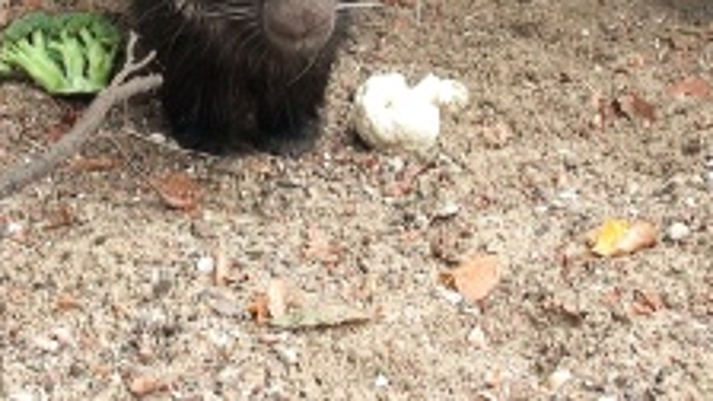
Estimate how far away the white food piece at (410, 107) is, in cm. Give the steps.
Endpoints: (352, 102), (468, 102)
True span ≈ 18.8 cm
Span in pixels = 468 − 352 = 116 px
Focal length ≈ 2100 px
Depth = focal length × true span / span in pixels = 2100 × 18.8 / 116 = 340.3 cm
